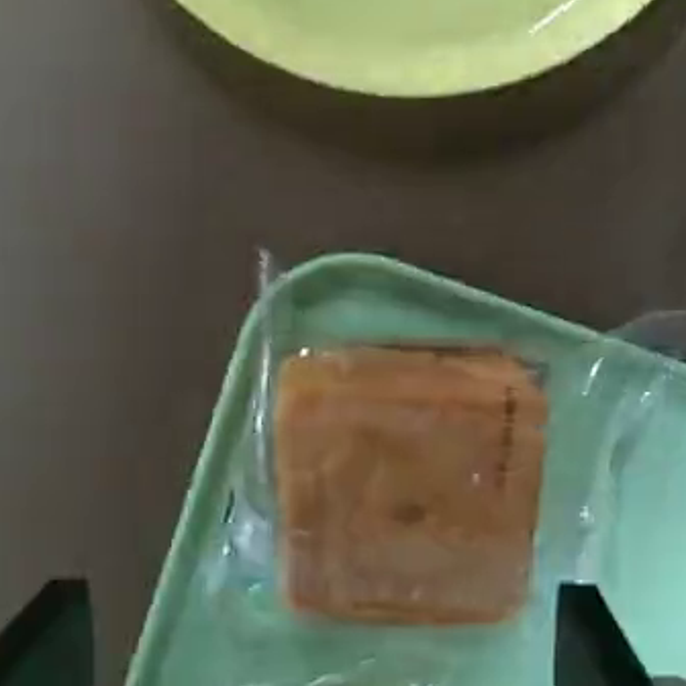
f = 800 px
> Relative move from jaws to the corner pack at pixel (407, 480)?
Right: 1.7 centimeters, up: 0.6 centimeters, forward: 5.6 centimeters
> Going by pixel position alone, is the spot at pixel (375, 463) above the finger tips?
Yes
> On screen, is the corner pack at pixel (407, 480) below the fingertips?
No
